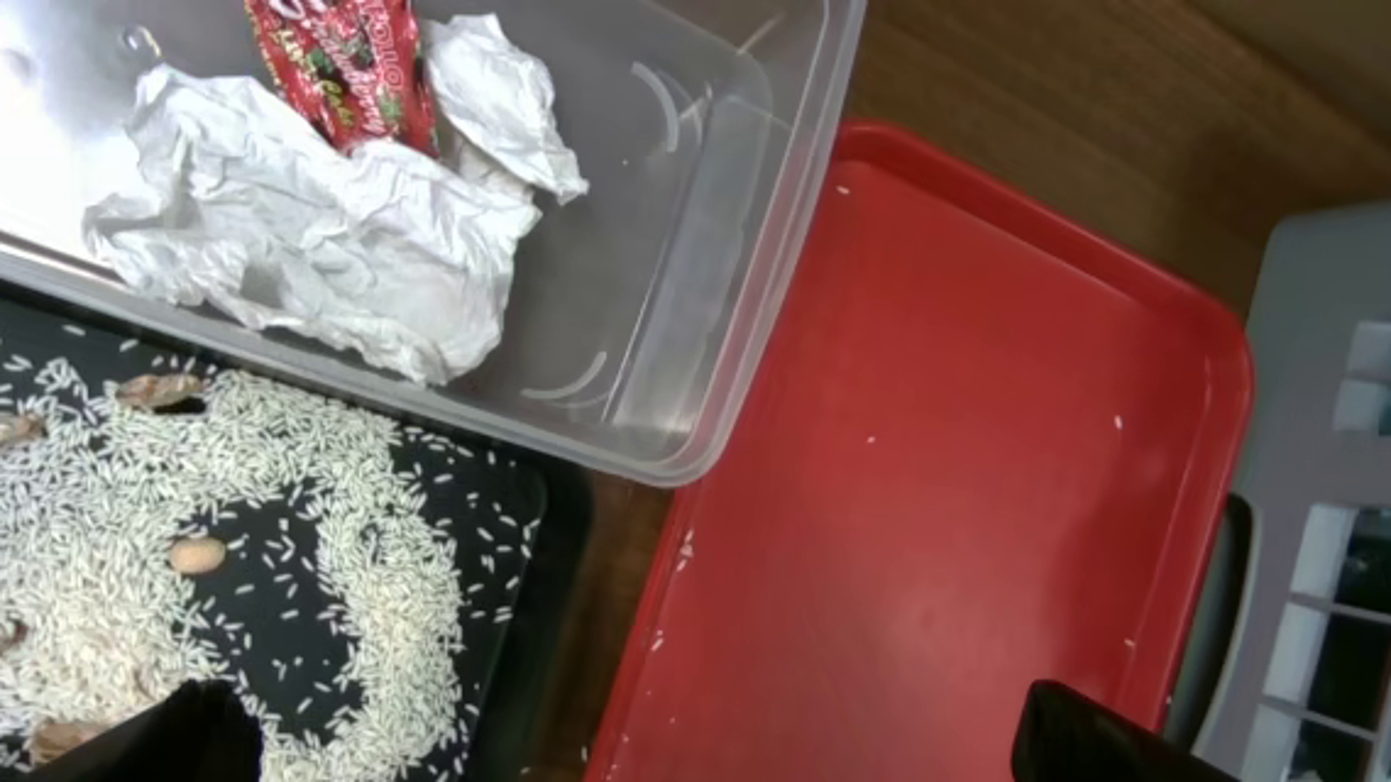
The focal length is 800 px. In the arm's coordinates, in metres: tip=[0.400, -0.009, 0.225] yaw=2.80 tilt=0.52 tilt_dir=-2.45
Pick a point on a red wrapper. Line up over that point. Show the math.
Red wrapper: at (338, 45)
Going straight down, the gripper lands at: (468, 516)
Offset right in the picture ≈ -0.049 m
Offset up in the picture ≈ 0.166 m
Picture right, in the arm's axes = (cos(yaw), sin(yaw)) = (cos(2.80), sin(2.80)) = (-0.942, 0.335)
Picture up, in the arm's axes = (-sin(yaw), cos(yaw)) = (-0.335, -0.942)
Move = offset right · picture right + offset up · picture up = -0.049 · (-0.942, 0.335) + 0.166 · (-0.335, -0.942) = (-0.009, -0.173) m
Goal = tip + move = (0.400, -0.009) + (-0.009, -0.173) = (0.391, -0.182) m
Distance to move = √((-0.009)² + (-0.173)²) = 0.173 m
Lined up already (within 0.02 m)? 0.173 ≥ 0.02, so no
